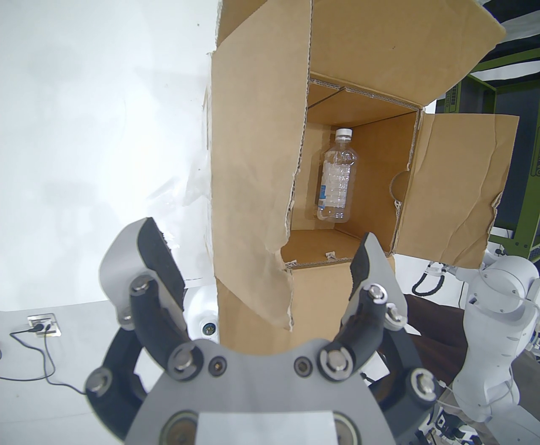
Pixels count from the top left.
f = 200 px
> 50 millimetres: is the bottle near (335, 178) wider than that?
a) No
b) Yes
b
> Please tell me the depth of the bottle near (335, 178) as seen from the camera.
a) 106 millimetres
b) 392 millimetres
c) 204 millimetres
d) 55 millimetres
b
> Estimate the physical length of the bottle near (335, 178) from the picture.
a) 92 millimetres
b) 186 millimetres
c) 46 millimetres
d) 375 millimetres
b
